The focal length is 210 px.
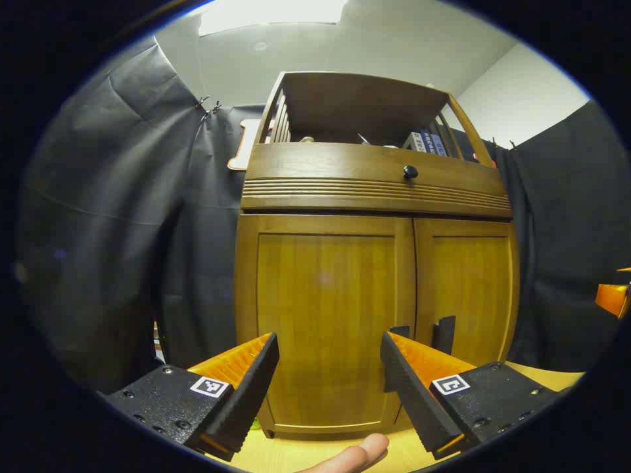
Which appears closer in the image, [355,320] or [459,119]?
[355,320]

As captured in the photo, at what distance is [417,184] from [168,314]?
0.778m

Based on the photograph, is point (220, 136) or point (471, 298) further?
point (220, 136)

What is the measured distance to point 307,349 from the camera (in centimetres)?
26.0

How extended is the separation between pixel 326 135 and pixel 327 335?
0.772 metres

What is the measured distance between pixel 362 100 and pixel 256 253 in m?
0.661

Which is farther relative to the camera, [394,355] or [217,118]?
[217,118]

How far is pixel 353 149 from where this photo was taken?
13.37 inches

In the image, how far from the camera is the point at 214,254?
2.183 ft

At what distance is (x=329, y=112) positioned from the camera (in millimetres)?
628

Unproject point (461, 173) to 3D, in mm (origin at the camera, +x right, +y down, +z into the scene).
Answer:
(288, -147, 327)

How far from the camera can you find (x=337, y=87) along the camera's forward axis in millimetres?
512

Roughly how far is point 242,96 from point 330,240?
3.350ft

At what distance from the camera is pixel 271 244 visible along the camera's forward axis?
29.0 cm

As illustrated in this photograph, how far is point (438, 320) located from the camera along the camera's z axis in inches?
10.38

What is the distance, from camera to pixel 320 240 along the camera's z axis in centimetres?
29.3

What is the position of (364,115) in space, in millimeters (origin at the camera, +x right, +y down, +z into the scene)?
(169, -501, 629)
